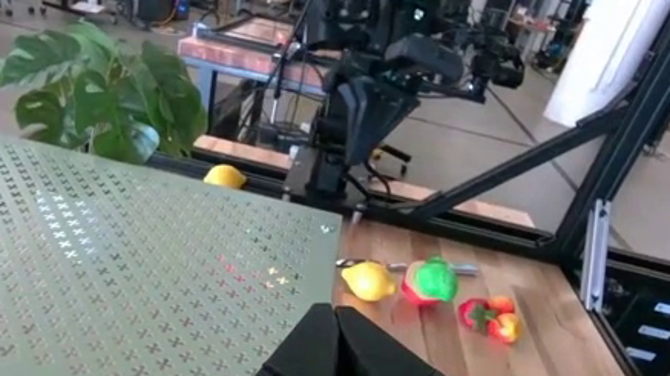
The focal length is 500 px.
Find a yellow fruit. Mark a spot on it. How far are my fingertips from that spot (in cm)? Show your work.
Where the fingertips would meet: pixel (331, 336), depth ≈ 11.0 cm
Yellow fruit: pixel (368, 278), depth ≈ 54.6 cm
Ahead = object depth - fingertip depth = 54.6 - 11.0 = 43.6 cm
Right of the fingertips ≈ 8.1 cm
Down from the fingertips ≈ 1.3 cm
Straight-line distance = √(ahead² + right² + down²) = √(43.6² + 8.1² + 1.3²) = 44.4 cm
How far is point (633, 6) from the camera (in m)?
3.54
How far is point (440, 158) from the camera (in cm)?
337.5
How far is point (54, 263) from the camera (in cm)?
26.9
